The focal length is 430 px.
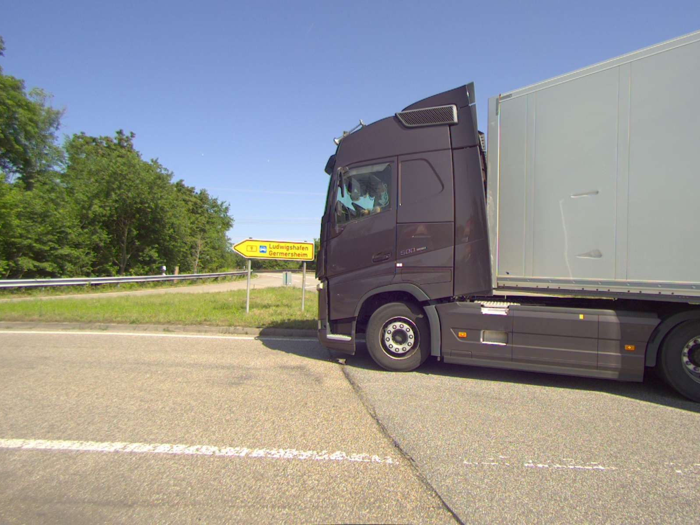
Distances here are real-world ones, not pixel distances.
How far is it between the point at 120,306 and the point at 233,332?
14.1 feet

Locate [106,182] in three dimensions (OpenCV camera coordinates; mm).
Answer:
(-16446, -5213, 29902)

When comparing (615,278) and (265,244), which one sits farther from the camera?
(265,244)

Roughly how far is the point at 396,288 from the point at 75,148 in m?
41.7

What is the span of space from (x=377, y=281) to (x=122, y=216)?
1303 inches

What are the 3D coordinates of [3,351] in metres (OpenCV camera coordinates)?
(-5.30, 1.31, 6.83)

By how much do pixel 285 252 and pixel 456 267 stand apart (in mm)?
7281

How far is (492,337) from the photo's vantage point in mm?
5769

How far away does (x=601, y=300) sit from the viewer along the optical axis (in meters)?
7.00

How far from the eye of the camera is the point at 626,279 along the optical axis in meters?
5.17

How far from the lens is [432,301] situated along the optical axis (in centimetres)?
678

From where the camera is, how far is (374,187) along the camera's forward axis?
7993 millimetres

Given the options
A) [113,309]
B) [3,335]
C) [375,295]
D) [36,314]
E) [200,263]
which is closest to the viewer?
[375,295]

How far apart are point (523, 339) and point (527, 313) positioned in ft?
1.11

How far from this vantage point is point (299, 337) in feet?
28.2

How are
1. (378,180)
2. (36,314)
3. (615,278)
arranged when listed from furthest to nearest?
1. (36,314)
2. (378,180)
3. (615,278)

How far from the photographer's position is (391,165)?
20.9 ft

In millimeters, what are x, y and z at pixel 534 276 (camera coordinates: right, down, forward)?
(2680, 193, 6112)

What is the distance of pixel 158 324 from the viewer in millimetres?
9518

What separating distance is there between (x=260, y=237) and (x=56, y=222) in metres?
20.7

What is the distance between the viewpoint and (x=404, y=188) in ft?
21.0

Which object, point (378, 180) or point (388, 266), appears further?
point (378, 180)
